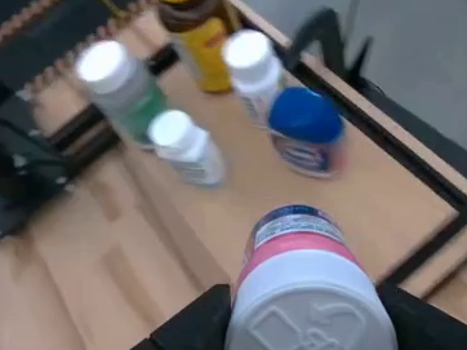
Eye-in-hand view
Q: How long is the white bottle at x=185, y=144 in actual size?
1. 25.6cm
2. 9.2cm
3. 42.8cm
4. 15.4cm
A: 2
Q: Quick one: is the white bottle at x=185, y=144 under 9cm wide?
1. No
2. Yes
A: 2
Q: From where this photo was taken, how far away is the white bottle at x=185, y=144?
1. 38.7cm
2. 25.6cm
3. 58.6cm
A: 1
